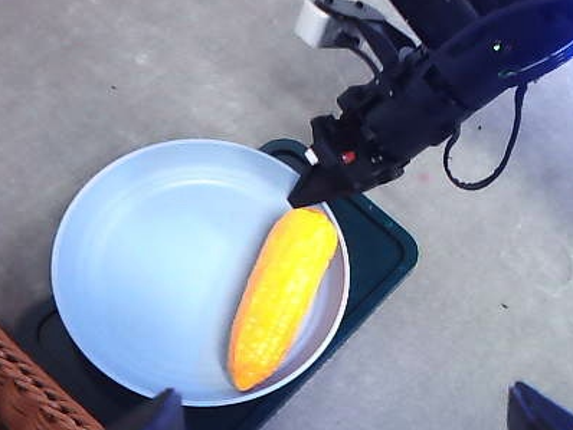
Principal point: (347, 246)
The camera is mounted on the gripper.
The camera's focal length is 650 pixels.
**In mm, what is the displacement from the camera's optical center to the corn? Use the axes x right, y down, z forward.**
-45, 35, 452

